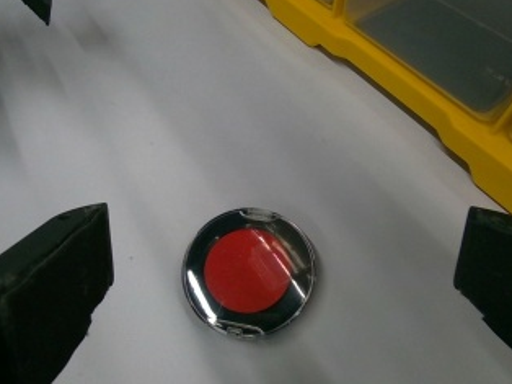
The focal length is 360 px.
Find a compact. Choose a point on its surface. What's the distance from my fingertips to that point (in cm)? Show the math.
Where the fingertips would meet: at (275, 208), depth ≈ 11.2 cm
Compact: at (248, 263), depth ≈ 16.8 cm
Forward = object depth − fingertip depth = 16.8 − 11.2 = 5.6 cm
Right of the fingertips ≈ -0.8 cm
Down from the fingertips ≈ 2.9 cm
Straight-line distance = √(forward² + right² + down²) = √(5.6² + (-0.8)² + 2.9²) = 6.4 cm
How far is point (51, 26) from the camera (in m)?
0.296
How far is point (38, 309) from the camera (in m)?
0.062
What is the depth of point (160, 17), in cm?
29.1
